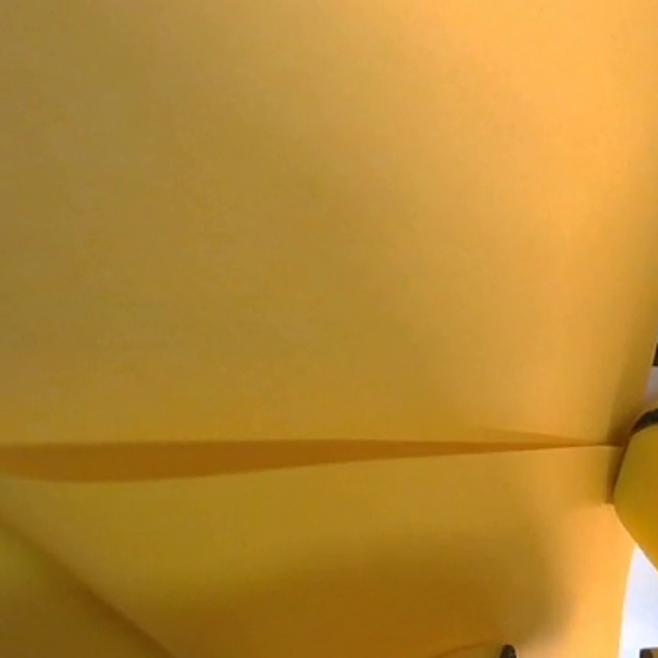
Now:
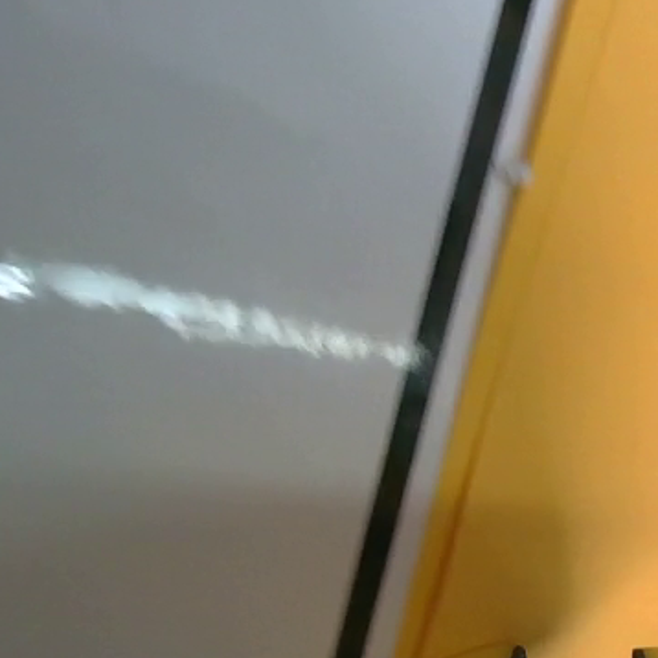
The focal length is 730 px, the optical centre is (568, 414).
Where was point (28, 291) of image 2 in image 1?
out of view
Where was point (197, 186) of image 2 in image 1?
out of view
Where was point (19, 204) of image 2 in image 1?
out of view
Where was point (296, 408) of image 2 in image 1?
out of view
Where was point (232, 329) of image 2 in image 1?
out of view
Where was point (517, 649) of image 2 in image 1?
on the gripper
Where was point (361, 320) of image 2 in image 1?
out of view
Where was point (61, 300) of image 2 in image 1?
out of view
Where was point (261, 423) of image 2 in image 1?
out of view
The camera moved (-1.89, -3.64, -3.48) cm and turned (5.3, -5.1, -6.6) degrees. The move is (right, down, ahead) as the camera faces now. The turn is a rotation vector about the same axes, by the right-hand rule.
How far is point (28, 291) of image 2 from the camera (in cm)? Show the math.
In image 1: out of view, so can't triangulate
Depth by eye ≈ 4.8 cm
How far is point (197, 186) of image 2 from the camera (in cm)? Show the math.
In image 1: out of view, so can't triangulate
Depth by eye ≈ 5.4 cm
